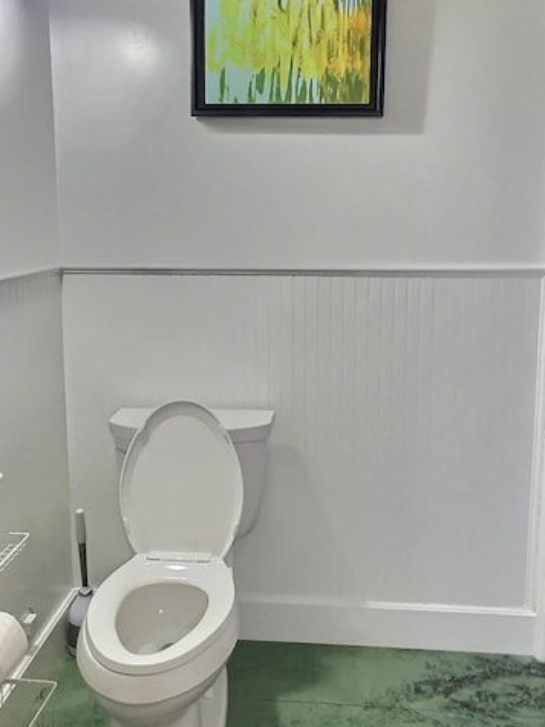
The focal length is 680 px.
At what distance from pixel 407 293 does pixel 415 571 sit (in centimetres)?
91

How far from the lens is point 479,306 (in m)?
2.07

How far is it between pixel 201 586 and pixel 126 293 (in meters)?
0.90

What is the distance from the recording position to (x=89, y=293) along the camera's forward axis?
2.16 m

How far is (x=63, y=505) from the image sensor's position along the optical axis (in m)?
2.28

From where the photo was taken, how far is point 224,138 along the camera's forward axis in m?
2.01

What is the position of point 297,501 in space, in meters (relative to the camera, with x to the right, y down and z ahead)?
(0.08, 0.44, 2.25)

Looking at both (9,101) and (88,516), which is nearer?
(9,101)

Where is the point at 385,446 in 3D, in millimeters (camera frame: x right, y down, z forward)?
(356, 254, 2187)

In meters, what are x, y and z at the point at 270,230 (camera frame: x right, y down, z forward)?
(-0.01, -0.41, 2.06)

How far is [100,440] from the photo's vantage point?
227 cm

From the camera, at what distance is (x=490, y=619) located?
2.28m

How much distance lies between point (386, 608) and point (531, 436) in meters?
0.73

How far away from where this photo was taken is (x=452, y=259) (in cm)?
203

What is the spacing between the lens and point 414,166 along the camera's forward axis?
197 centimetres

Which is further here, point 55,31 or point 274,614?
point 274,614

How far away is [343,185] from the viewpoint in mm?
2009

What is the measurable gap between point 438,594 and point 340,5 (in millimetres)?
1850

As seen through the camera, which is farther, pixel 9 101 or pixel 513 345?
pixel 513 345

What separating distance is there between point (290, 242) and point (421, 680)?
1391 millimetres

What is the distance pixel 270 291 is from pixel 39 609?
46.3 inches
